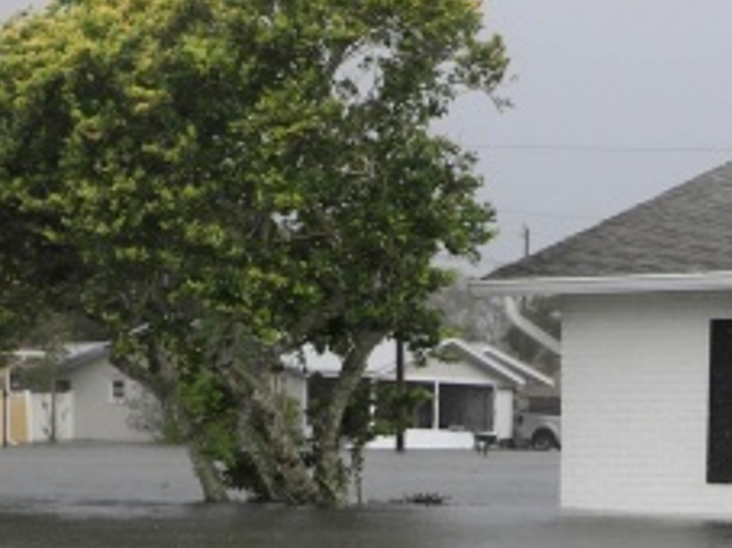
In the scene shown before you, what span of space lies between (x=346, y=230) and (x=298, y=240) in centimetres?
60

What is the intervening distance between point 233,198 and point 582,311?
12.6 feet

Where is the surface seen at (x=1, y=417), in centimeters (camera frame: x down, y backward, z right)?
(403, -5945, -1016)

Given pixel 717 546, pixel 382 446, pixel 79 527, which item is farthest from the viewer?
pixel 382 446

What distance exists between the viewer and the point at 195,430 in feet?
77.1

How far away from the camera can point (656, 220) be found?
74.7ft

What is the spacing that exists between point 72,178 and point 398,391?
4.58m

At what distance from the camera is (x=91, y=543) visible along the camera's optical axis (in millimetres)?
18013

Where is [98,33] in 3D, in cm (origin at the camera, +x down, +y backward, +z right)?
(-236, -2104, -262)

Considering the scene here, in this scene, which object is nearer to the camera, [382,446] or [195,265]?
[195,265]

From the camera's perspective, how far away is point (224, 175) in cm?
2122

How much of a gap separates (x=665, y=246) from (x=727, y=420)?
6.54 feet

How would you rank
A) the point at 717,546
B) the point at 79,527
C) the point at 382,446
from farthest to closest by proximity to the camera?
the point at 382,446 → the point at 79,527 → the point at 717,546

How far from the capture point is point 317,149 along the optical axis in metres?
21.3

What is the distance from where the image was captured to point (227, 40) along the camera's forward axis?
20865 mm

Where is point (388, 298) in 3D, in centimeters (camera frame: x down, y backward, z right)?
(25, -2170, 23)

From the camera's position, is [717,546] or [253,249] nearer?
[717,546]

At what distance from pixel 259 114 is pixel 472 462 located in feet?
83.7

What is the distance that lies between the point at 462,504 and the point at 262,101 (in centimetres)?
703

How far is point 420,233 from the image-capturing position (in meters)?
21.8

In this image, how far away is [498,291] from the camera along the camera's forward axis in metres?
22.3

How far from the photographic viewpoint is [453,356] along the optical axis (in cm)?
2309
